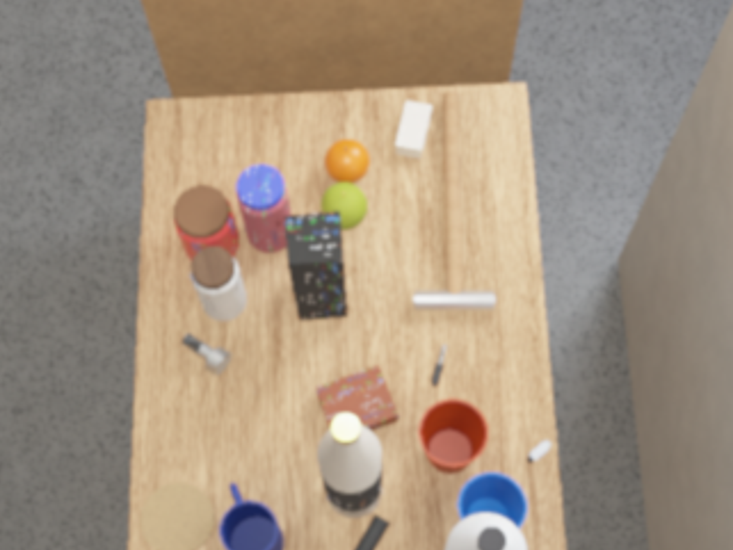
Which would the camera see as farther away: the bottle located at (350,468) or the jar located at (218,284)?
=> jar
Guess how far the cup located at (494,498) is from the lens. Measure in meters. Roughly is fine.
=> 1.5
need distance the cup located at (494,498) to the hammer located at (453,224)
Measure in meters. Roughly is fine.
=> 0.4
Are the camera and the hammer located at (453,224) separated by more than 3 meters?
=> no
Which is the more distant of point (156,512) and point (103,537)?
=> point (103,537)
